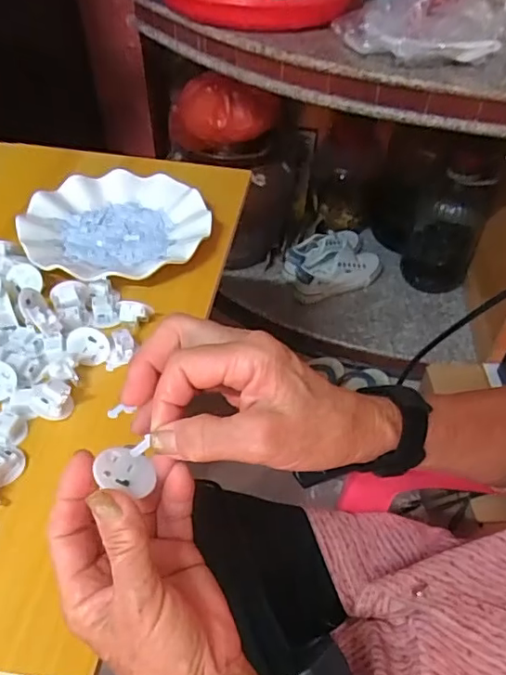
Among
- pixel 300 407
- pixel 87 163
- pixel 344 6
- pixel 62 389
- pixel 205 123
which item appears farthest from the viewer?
pixel 205 123

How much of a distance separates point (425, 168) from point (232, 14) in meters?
0.58

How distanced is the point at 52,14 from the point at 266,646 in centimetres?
126.7

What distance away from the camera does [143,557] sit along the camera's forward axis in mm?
258

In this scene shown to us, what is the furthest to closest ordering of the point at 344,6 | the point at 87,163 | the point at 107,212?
the point at 344,6 → the point at 87,163 → the point at 107,212

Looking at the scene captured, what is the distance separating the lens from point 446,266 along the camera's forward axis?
1.28 metres

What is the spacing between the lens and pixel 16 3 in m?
1.20

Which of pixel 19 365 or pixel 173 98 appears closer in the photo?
pixel 19 365

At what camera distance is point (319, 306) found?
128.2cm

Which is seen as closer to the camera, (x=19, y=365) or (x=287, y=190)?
(x=19, y=365)

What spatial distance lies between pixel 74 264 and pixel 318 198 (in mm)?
992

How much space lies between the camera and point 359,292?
1.31 meters

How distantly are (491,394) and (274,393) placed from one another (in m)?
0.18

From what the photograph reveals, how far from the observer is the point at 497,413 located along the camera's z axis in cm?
35.3

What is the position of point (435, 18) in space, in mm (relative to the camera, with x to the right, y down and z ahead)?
(260, -440, 823)

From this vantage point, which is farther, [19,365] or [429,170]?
[429,170]

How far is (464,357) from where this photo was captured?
1.19 metres

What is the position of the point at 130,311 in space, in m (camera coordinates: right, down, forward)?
(-0.104, -0.019, 0.480)

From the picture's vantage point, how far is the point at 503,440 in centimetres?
35.0

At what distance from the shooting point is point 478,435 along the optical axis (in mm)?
340

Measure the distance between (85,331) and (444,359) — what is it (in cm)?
94.2

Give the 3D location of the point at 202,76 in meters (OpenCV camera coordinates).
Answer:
(-0.092, -0.488, 1.132)

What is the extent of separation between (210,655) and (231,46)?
0.94 meters
